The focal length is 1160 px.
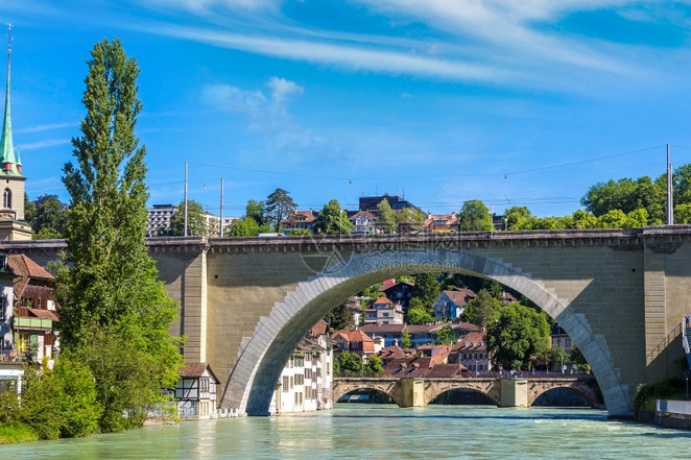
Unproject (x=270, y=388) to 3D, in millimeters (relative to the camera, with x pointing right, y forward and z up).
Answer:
(-4188, 65148, -8907)

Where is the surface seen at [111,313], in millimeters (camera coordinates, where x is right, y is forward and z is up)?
(-9034, 45001, -3224)

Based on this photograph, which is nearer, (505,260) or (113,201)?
(113,201)

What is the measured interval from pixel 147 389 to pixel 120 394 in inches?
69.9

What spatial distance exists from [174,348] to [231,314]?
4.80 meters

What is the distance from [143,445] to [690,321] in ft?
87.9

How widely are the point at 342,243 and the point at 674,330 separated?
16745 mm

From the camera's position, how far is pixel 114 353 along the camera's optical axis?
43779 millimetres

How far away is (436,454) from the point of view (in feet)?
118

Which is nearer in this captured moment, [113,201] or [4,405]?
[4,405]

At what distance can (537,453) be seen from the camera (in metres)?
36.1

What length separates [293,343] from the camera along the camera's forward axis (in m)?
64.1

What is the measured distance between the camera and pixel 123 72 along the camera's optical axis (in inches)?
1861

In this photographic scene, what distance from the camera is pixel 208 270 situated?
60376 millimetres

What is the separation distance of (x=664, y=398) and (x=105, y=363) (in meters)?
24.2

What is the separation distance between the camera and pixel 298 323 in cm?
6122

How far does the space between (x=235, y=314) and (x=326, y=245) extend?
19.6ft

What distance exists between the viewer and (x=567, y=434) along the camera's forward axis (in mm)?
46774

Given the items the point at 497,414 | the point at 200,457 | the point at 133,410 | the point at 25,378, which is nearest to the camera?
the point at 200,457

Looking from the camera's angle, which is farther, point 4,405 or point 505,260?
point 505,260

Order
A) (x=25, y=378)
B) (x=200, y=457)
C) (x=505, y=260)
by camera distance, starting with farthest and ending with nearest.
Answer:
1. (x=505, y=260)
2. (x=25, y=378)
3. (x=200, y=457)

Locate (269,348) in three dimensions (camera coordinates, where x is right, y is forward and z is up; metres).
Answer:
(-3.93, 60.37, -6.19)

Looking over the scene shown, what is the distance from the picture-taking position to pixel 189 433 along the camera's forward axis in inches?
1809
